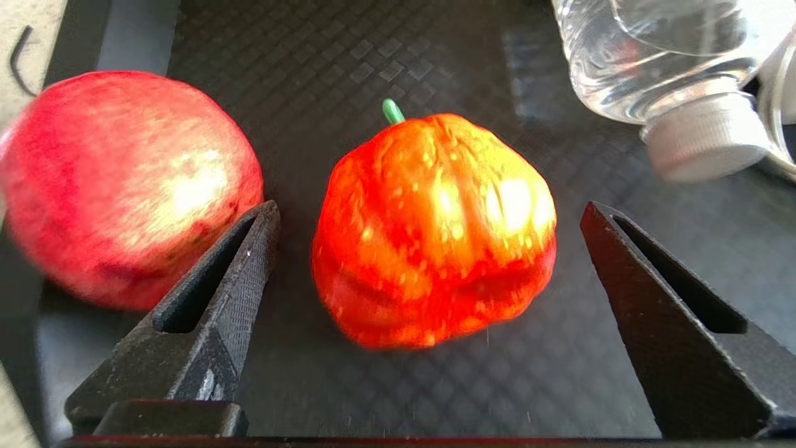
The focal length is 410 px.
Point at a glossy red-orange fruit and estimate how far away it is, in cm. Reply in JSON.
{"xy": [435, 240], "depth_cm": 9.9}
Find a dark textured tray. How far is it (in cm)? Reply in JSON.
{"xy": [300, 63], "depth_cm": 20.6}
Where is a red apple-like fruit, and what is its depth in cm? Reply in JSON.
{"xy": [131, 175], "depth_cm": 11.2}
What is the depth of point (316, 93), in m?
0.20
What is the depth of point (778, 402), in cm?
6.1
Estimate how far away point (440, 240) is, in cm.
9.9
